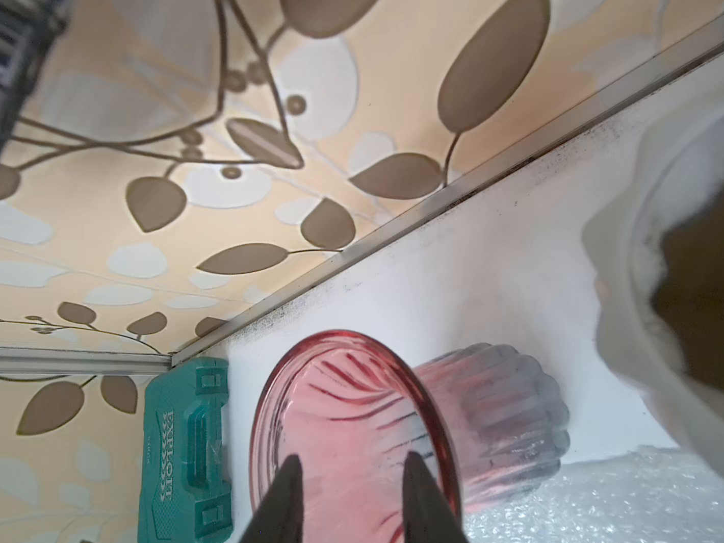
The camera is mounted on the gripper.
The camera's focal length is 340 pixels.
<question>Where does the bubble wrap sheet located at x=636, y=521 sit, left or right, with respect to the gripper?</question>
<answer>right</answer>
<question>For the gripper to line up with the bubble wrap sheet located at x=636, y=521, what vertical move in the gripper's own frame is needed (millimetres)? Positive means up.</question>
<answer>-146</answer>
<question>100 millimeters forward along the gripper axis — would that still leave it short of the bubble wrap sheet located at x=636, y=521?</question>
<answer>no</answer>
